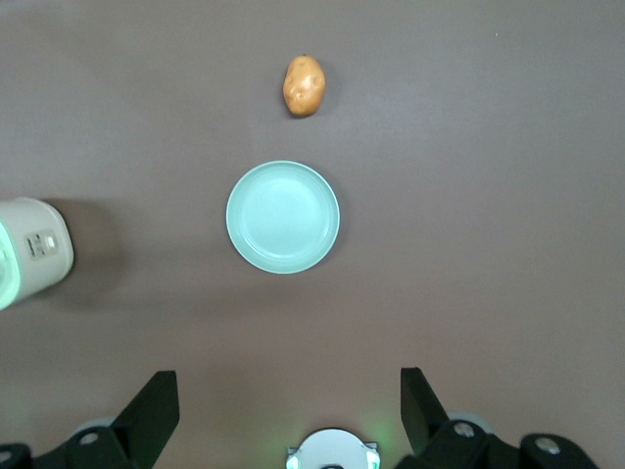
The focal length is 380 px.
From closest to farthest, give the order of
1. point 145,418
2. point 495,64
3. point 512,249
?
point 145,418 < point 495,64 < point 512,249

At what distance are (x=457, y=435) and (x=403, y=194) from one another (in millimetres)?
607

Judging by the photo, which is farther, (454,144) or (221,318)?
(221,318)

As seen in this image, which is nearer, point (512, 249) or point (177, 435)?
point (512, 249)

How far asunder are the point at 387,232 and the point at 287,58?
1.136 ft

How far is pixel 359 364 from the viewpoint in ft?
2.40

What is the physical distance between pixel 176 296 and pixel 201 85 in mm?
383

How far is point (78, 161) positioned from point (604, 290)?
997 mm

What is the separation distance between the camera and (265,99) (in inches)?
25.52

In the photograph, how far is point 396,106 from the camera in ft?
2.12

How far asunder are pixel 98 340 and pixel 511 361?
2.645 feet

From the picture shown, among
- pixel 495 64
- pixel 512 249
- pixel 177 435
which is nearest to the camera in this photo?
pixel 495 64

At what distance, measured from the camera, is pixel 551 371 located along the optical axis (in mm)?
729

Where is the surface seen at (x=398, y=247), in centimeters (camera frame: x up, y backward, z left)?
(-2.4, -68.9, -15.7)

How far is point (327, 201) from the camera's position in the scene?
65.8 cm

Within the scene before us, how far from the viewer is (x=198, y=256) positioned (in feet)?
2.29

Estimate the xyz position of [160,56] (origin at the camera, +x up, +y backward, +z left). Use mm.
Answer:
(302, -638, 258)

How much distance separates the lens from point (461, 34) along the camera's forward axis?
0.62m

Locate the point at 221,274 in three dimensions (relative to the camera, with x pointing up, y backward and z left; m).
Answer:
(-0.074, -0.704, 0.168)

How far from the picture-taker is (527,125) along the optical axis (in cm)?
64.8

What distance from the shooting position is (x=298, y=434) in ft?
2.50

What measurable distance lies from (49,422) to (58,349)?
0.16 meters

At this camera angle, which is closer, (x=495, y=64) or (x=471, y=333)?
(x=495, y=64)
